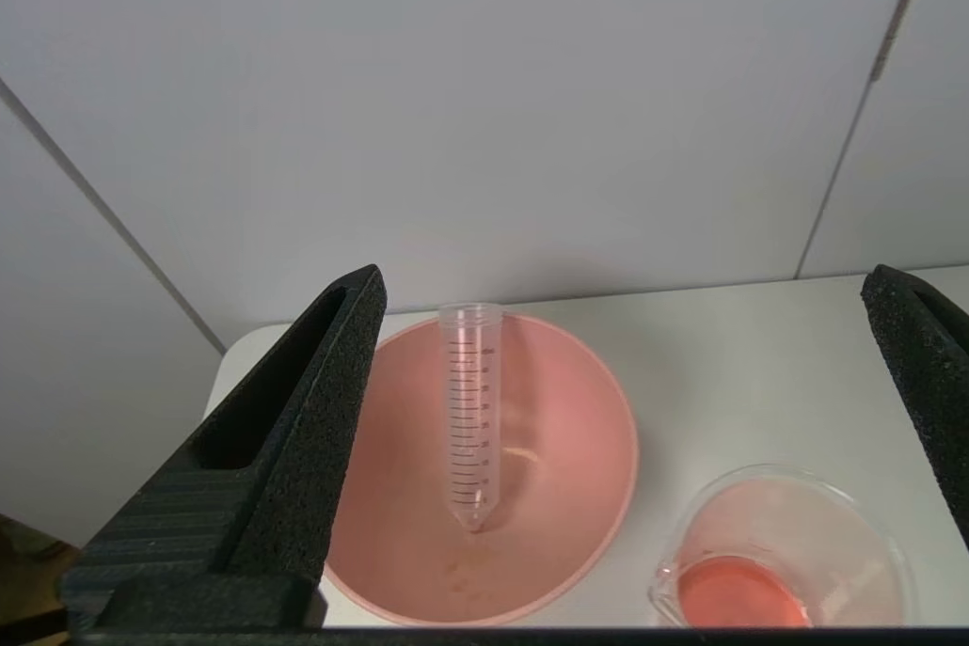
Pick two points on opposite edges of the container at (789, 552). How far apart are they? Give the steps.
Actual span ~ 7.6 cm
Edge pixels: (671, 545), (895, 545)
Span in the image = 895 - 671 = 224 px
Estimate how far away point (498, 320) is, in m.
0.300
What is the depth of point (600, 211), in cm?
35.4
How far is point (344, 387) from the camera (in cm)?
9.7
